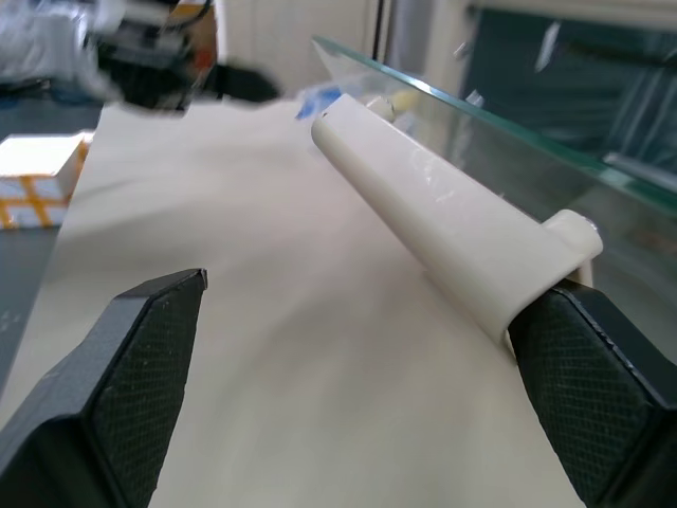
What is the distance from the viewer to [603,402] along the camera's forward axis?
0.211 ft

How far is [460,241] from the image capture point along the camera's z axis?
0.09 metres

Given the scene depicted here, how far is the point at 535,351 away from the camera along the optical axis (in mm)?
80

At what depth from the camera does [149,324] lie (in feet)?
0.23

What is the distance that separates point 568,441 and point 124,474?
74 millimetres

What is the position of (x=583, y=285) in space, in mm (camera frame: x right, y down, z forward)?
(47, 6, 77)

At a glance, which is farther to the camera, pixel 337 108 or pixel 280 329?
pixel 280 329

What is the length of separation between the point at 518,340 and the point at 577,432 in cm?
2.0

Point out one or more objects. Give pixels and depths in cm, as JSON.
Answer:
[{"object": "glossy cream plastic-looking handle", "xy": [444, 228], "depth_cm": 9.5}]

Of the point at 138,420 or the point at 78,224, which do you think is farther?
the point at 78,224

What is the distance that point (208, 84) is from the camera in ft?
1.01

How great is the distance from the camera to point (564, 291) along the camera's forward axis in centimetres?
7.5

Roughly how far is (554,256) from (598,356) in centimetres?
2.1

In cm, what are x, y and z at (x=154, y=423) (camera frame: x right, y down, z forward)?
(-3.1, 3.0, 7.2)

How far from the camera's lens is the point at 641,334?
0.07m

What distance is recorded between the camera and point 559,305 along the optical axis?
2.91 inches

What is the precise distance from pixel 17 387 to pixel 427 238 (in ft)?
0.76

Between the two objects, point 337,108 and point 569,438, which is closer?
point 569,438
